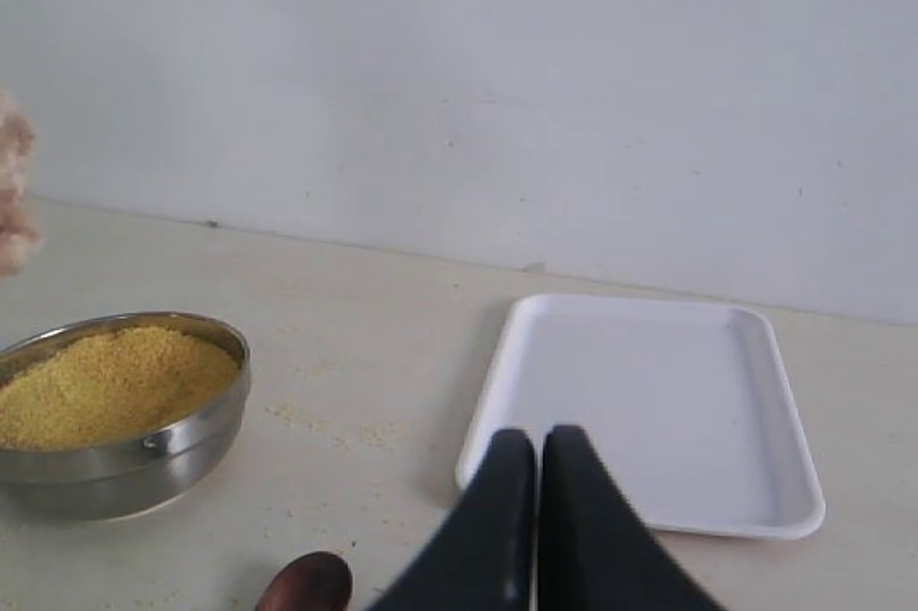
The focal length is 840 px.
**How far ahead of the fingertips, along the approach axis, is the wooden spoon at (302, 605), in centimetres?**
20.0 cm

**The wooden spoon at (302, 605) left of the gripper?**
yes

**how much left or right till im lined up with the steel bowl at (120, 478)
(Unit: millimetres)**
left 195 mm

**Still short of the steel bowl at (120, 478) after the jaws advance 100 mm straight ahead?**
yes

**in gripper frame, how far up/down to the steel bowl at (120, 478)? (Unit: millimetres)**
down 161 mm

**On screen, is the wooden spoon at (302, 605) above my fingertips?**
no

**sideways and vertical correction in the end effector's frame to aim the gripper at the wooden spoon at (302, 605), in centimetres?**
left 10.5 cm / down 20.1 cm

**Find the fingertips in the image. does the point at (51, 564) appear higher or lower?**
lower

